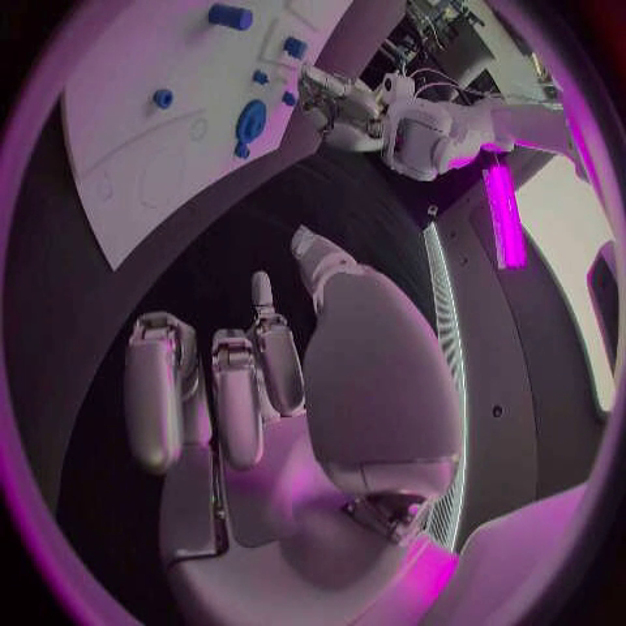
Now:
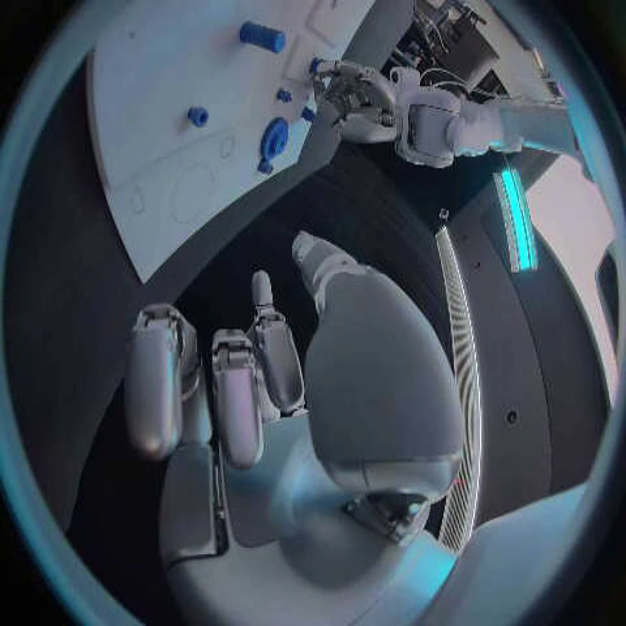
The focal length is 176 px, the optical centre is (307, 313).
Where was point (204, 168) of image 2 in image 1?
[173, 152]
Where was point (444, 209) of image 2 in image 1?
[432, 205]
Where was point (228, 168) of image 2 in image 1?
[200, 152]
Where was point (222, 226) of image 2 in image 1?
[197, 212]
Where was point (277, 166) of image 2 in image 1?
[254, 150]
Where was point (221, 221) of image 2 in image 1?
[195, 206]
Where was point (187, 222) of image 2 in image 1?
[157, 207]
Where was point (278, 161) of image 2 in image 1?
[256, 145]
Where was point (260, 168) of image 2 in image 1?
[236, 152]
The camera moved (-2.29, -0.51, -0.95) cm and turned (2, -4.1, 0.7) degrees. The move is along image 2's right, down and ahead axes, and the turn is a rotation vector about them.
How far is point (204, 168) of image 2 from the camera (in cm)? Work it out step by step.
Match in image 1: (173, 152)
Lens distortion: too large to triangulate
Estimated depth ≈ 15.4 cm
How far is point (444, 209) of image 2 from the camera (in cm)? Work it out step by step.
Match in image 1: (432, 205)
Lens distortion: too large to triangulate
Estimated depth ≈ 213.9 cm
